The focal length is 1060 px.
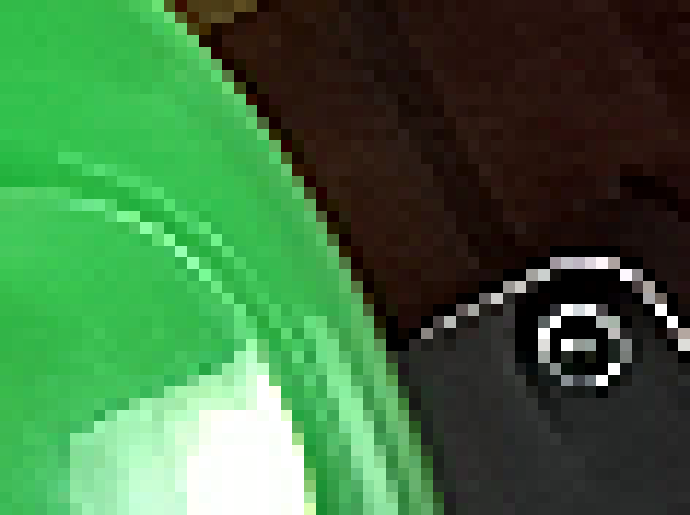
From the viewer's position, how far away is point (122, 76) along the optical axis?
122 millimetres

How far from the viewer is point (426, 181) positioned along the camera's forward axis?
3.333ft

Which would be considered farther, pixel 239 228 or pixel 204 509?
pixel 204 509

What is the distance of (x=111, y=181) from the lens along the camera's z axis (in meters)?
0.158

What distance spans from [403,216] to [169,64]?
3.033 ft

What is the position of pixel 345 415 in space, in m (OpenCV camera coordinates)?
(0.000, 0.014, 0.093)

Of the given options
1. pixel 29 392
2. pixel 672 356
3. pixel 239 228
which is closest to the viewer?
pixel 239 228

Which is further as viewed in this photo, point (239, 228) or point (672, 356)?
point (672, 356)

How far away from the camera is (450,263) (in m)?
1.023

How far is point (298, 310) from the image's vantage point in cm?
9.6

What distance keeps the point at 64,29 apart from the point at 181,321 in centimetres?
5.6

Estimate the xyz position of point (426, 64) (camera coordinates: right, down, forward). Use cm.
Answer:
(7.5, -18.1, 99.3)

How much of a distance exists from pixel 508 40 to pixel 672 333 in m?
0.384

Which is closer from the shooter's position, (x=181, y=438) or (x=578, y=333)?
(x=181, y=438)

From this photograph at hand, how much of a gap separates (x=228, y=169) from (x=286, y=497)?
6.9 centimetres

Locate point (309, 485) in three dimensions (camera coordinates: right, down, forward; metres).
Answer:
(-0.005, 0.033, 0.154)

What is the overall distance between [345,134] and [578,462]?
44.4 cm

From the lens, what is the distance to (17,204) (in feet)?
0.561

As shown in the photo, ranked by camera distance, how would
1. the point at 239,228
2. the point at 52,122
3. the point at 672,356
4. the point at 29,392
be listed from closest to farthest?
the point at 239,228 → the point at 52,122 → the point at 29,392 → the point at 672,356

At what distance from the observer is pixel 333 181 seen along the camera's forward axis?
1.055m

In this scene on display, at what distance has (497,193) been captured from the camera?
99.3 cm

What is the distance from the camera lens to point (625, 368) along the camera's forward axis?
677 mm

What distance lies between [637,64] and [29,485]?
0.832m
